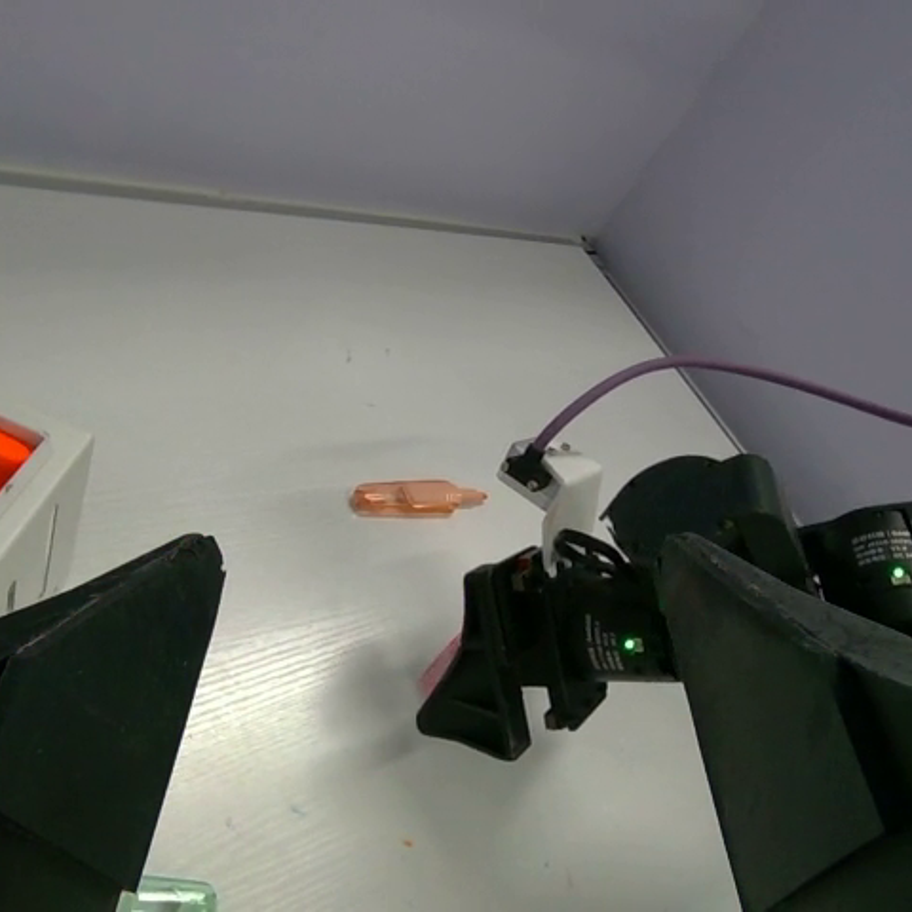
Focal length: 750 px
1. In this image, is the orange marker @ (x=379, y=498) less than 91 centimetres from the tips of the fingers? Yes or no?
yes
